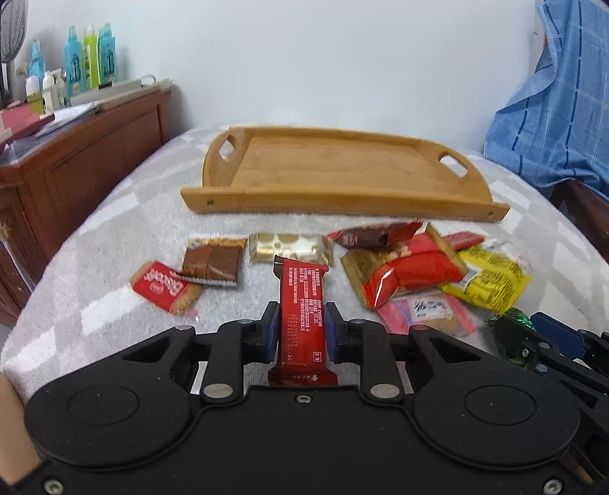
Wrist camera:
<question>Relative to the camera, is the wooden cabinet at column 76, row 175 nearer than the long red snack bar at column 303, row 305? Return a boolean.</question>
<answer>False</answer>
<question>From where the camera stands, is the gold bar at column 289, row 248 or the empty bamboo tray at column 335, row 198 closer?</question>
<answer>Going with the gold bar.</answer>
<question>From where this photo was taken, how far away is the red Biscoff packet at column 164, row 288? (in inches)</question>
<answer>I'd estimate 7.8 in.</answer>
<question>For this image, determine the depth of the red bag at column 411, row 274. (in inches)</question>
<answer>Looks like 7.6 in.</answer>
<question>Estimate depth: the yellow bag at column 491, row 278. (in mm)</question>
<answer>The camera is 187 mm from the yellow bag at column 491, row 278.</answer>
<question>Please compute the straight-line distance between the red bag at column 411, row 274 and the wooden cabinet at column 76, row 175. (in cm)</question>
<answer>44.2 cm or so.</answer>
